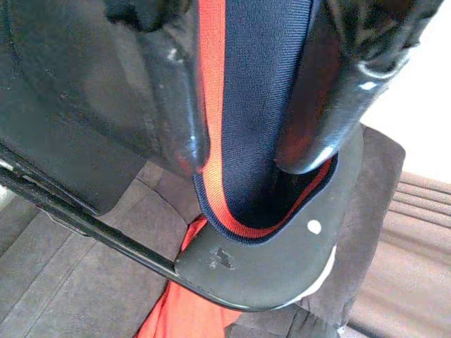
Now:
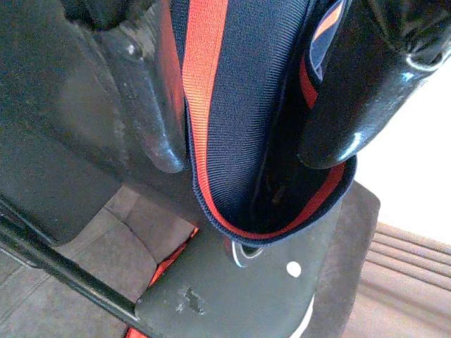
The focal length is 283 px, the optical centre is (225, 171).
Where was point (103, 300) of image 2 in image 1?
[146, 260]
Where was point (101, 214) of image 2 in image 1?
[133, 184]
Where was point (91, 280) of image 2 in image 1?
[134, 244]
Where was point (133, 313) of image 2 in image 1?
[173, 270]
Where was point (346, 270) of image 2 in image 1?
[368, 221]
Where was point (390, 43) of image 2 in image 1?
on the gripper
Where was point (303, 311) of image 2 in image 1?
[324, 262]
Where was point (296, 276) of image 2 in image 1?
[316, 233]
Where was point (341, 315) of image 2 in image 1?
[363, 262]
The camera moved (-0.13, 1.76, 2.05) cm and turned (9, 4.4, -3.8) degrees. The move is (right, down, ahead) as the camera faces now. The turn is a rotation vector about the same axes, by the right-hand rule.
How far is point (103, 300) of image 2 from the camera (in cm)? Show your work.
Same point in image 1: (146, 260)
Lens distortion: small
With the camera's turn undone = (146, 260) rotated by (-9, -4.4, 3.8) degrees = (108, 308)
Disparity in y = 308 - 300 = 8 px, too small to triangulate
Estimated depth: about 25.5 cm
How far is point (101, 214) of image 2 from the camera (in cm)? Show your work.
Same point in image 1: (133, 184)
Lens distortion: small
With the camera's turn undone = (133, 184) rotated by (-9, -4.4, 3.8) degrees = (104, 223)
Disparity in y = 223 - 214 = 9 px, too small to triangulate
Estimated depth: about 48.5 cm
